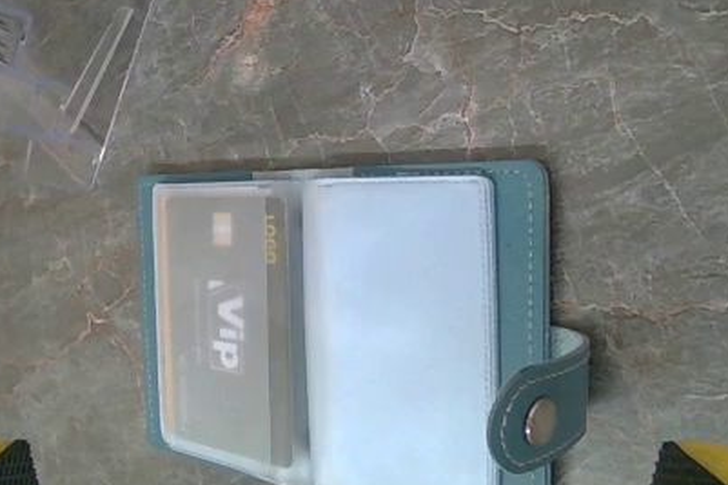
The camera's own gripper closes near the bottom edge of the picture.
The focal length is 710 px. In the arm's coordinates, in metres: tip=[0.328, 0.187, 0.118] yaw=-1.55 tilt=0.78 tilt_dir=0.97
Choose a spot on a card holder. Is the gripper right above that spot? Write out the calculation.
Card holder: pixel (407, 386)
Where the gripper would land: (597, 341)
Offset right in the image ≈ -0.049 m
Offset up in the image ≈ -0.018 m
Image right, in the arm's axes = (cos(yaw), sin(yaw)) = (cos(-1.55), sin(-1.55)) = (0.021, -1.000)
Image up, in the arm's axes = (-sin(yaw), cos(yaw)) = (1.000, 0.021)
Move = offset right · image right + offset up · image up = -0.049 · (0.021, -1.000) + (-0.018) · (1.000, 0.021) = (-0.019, 0.049) m
Target = tip + move = (0.328, 0.187) + (-0.019, 0.049) = (0.309, 0.236) m
Distance to move = √((-0.019)² + 0.049²) = 0.053 m
Lined up (within 0.02 m)? 0.053 ≥ 0.02, so no
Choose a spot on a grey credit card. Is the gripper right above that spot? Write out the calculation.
Grey credit card: pixel (226, 356)
Where the gripper would land: (597, 341)
Offset right in the image ≈ -0.118 m
Offset up in the image ≈ -0.020 m
Image right, in the arm's axes = (cos(yaw), sin(yaw)) = (cos(-1.55), sin(-1.55)) = (0.021, -1.000)
Image up, in the arm's axes = (-sin(yaw), cos(yaw)) = (1.000, 0.021)
Move = offset right · image right + offset up · image up = -0.118 · (0.021, -1.000) + (-0.020) · (1.000, 0.021) = (-0.022, 0.118) m
Target = tip + move = (0.328, 0.187) + (-0.022, 0.118) = (0.306, 0.305) m
Distance to move = √((-0.022)² + 0.118²) = 0.120 m
Lined up (within 0.02 m)? 0.120 ≥ 0.02, so no
